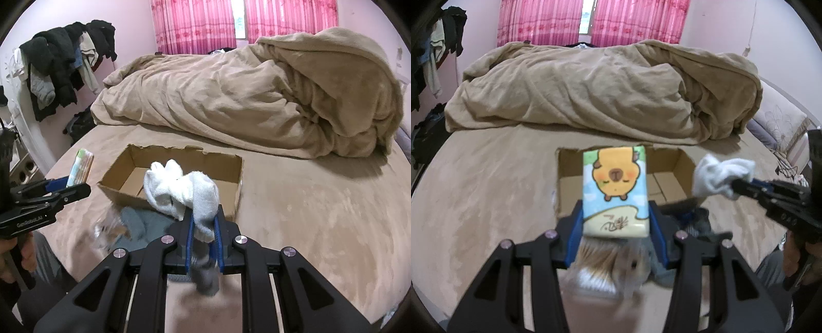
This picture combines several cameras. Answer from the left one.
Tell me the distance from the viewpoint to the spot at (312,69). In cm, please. 23.2 cm
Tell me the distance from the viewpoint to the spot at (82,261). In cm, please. 20.3 cm
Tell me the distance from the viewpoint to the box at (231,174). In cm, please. 30.1 cm
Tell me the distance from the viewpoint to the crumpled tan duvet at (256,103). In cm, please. 32.4 cm
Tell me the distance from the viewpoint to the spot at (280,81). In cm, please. 30.4 cm
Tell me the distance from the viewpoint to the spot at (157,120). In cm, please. 46.8 cm
